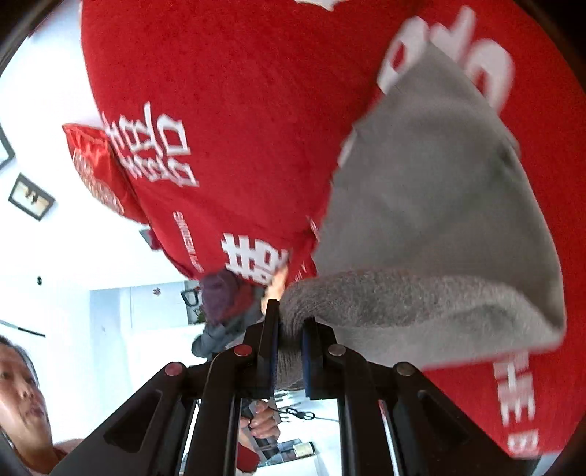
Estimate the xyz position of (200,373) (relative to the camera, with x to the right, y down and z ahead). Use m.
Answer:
(-0.033, 0.046, 0.069)

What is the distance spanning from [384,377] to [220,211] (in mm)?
579

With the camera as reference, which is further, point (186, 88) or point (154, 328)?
point (154, 328)

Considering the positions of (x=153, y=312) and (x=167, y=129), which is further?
(x=153, y=312)

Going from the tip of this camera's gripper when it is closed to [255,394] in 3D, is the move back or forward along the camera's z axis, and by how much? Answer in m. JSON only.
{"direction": "back", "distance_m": 0.064}

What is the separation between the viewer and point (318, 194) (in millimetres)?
456

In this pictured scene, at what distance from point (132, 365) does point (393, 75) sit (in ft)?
10.156

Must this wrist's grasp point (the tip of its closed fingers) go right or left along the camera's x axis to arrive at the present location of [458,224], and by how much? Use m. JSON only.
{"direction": "right", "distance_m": 0.144}

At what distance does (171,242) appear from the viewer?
2.532 feet

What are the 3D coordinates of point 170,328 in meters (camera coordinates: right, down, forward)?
(-1.391, 0.939, 2.267)

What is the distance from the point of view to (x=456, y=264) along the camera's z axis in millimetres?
156

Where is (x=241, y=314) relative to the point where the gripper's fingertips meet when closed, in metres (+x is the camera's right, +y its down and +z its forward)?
(-0.211, 0.252, 0.812)

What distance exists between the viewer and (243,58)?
0.214 metres

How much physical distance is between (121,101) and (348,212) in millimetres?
466

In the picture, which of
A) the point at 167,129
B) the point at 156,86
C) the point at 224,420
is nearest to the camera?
the point at 224,420

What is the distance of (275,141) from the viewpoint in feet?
1.110

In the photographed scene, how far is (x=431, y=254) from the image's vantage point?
18.8cm

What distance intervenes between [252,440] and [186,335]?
2.420 meters

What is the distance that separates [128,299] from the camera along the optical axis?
2234 mm

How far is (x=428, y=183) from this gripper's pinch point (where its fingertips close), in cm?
18.0

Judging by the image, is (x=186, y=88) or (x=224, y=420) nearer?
(x=224, y=420)

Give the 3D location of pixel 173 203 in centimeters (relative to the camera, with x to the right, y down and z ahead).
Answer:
(-32.8, -12.7, 57.1)

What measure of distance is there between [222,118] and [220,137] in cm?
4.1

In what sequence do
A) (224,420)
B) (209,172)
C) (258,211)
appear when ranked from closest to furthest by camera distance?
(224,420) < (209,172) < (258,211)

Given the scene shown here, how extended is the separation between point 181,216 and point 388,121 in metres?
0.610

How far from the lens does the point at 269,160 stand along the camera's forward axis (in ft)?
1.240

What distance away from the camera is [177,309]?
2.384 meters
